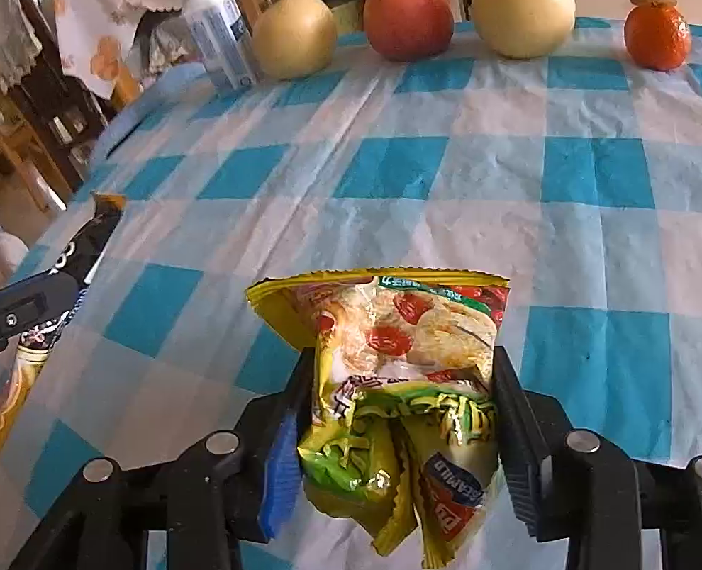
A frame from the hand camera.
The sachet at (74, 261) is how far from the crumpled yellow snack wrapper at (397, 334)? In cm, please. 16.3 cm
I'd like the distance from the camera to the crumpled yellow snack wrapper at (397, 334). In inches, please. 4.3 in
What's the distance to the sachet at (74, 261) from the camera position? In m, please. 0.179 m
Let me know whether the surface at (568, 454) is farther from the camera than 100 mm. no
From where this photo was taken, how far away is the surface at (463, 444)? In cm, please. 8.8 cm
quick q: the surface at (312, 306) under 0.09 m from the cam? no
